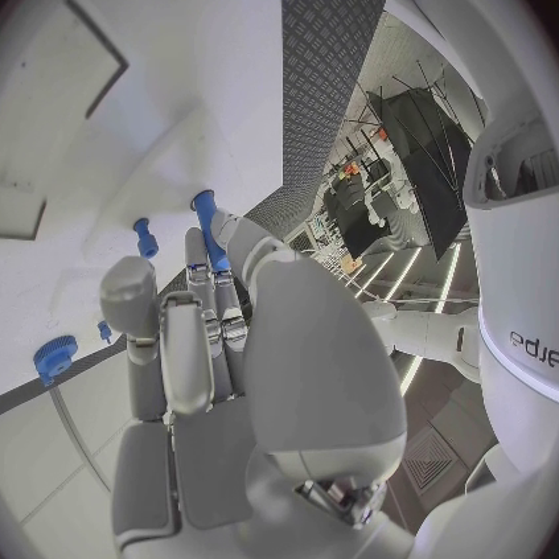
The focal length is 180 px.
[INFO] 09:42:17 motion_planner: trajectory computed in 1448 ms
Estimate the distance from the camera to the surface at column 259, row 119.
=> 0.10 m
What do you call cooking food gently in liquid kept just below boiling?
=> Simmering
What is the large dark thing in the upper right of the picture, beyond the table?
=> It is a black fabric panel or screen with thin poles around it.
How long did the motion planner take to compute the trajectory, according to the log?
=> The trajectory was computed in 1448 ms.
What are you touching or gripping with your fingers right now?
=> A blue cylindrical part
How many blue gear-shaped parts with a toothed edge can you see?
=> One
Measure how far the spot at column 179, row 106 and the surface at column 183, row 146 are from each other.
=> 0.02 m
